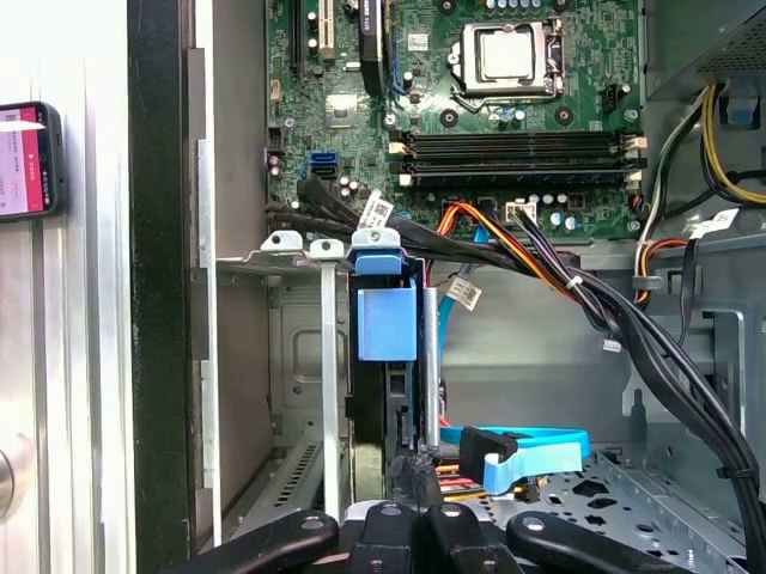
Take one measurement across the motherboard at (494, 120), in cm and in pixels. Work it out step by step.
Real size ≈ 24.4 cm
Edge pixels: (269, 120), (640, 120)
Apparent size = 640 - 269 = 371 px
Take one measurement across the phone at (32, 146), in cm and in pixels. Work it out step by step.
Real size ≈ 7.9 cm
Edge pixels: (32, 102), (32, 217)
Apparent size = 217 - 102 = 115 px
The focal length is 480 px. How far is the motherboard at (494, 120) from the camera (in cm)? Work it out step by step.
Depth = focal length * real size / apparent size = 480 * 24.4 / 371 = 31.6 cm
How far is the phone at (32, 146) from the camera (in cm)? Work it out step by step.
Depth = focal length * real size / apparent size = 480 * 7.9 / 115 = 33.0 cm
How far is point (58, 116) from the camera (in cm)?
33.2
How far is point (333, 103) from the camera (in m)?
0.312
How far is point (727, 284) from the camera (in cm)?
23.0
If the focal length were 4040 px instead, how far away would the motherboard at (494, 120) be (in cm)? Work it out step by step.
Depth = focal length * real size / apparent size = 4040 * 24.4 / 371 = 265.7 cm
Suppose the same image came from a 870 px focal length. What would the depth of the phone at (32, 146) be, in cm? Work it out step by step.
Depth = focal length * real size / apparent size = 870 * 7.9 / 115 = 59.8 cm
